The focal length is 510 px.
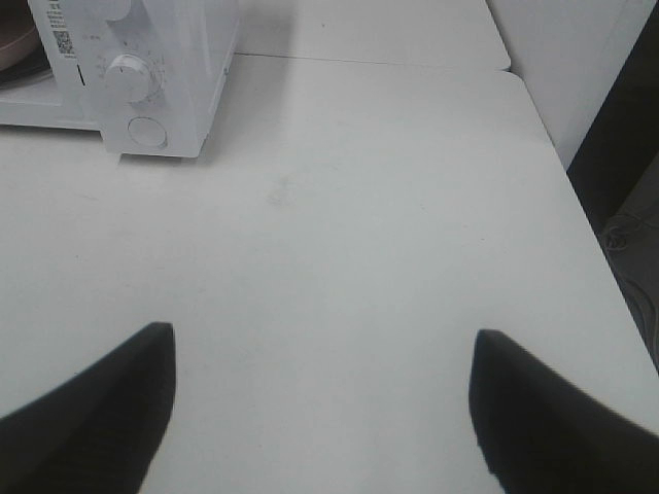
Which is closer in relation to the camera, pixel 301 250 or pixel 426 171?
pixel 301 250

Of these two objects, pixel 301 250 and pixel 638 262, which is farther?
pixel 638 262

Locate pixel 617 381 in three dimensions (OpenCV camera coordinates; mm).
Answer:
(218, 116, 395)

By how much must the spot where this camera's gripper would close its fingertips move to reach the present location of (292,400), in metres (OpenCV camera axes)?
(-0.027, 0.092, 0.248)

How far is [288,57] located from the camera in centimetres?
69.9

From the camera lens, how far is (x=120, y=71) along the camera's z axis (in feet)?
1.43

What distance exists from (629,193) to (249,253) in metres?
0.95

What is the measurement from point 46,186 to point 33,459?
1.663 feet

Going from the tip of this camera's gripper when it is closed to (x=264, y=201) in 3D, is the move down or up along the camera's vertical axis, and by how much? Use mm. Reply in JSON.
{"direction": "up", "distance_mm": 58}

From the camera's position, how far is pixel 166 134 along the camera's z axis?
1.647 feet

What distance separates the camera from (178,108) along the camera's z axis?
0.48 metres

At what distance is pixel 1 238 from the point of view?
0.46 metres

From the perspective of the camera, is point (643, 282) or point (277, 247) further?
point (643, 282)

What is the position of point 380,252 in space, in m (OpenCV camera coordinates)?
(0.046, 0.022, 0.468)

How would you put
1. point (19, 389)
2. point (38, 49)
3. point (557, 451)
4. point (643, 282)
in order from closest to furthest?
point (557, 451)
point (19, 389)
point (38, 49)
point (643, 282)

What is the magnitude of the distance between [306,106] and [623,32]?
0.34m

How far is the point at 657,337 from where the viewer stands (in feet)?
3.24

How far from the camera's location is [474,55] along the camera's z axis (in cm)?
73.1

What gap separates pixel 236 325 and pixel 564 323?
0.27 m

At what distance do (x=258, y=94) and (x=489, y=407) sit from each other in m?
0.57

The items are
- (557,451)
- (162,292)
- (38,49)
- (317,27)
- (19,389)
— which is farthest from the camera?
(317,27)

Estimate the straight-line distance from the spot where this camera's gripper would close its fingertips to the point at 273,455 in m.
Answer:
0.26

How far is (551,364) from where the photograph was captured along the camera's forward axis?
0.40 metres

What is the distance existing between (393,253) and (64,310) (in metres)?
0.28

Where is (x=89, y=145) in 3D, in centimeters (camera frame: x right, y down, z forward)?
(-25.5, -8.8, 55.0)

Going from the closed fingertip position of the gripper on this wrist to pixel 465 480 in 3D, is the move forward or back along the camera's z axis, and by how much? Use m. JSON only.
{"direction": "forward", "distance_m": 0.218}

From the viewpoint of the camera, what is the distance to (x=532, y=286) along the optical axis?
453 millimetres
